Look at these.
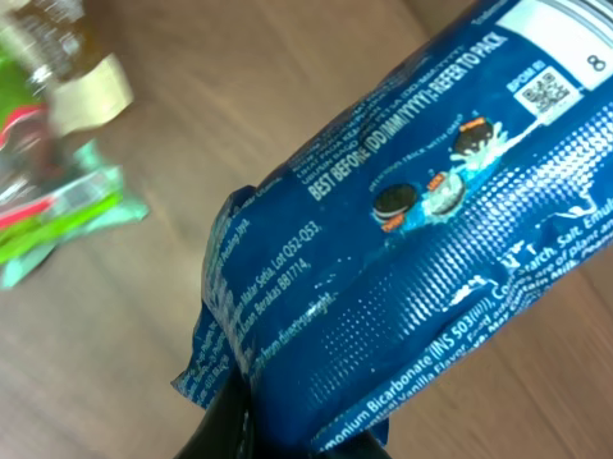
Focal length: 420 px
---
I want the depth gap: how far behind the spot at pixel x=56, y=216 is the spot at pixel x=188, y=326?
8.5cm.
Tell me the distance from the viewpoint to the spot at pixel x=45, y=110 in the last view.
35.1cm.
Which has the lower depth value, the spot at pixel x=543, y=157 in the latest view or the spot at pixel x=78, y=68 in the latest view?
The spot at pixel x=543, y=157 in the latest view.
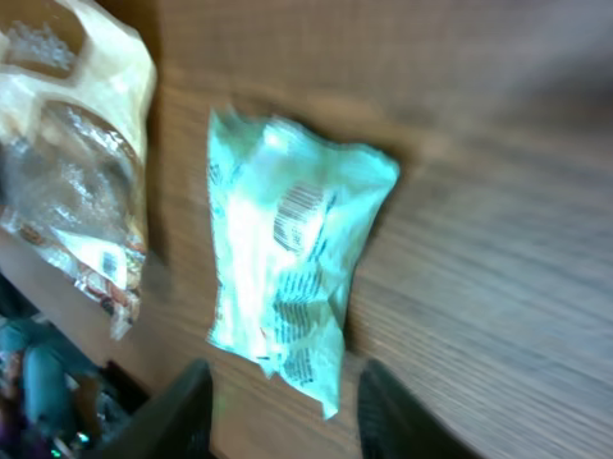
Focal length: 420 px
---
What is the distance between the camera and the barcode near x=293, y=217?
14.3cm.
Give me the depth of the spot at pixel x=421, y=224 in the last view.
15.2cm.
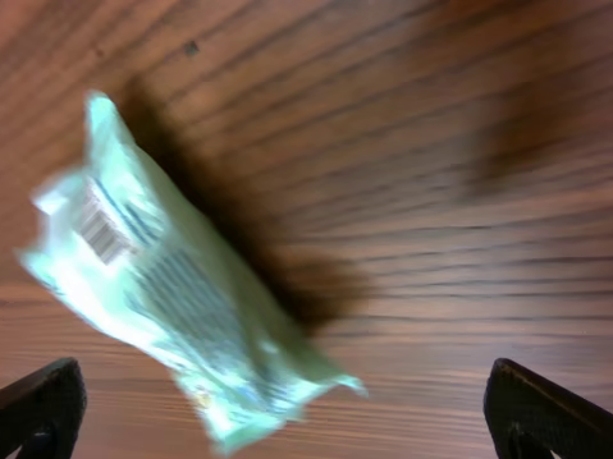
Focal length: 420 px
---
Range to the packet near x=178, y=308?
12.3cm.
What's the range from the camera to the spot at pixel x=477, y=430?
17.2cm.
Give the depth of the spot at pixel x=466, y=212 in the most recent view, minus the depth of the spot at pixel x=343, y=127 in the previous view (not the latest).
-2.9cm.
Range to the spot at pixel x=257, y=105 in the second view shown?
17.5cm.
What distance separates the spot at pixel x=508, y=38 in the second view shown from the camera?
11.3cm.
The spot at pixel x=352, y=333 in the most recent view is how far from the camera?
16.2cm.
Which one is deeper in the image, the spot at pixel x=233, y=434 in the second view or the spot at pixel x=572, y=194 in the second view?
The spot at pixel x=233, y=434 in the second view.
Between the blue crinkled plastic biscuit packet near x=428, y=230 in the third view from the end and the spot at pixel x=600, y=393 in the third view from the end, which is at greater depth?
The spot at pixel x=600, y=393 in the third view from the end.
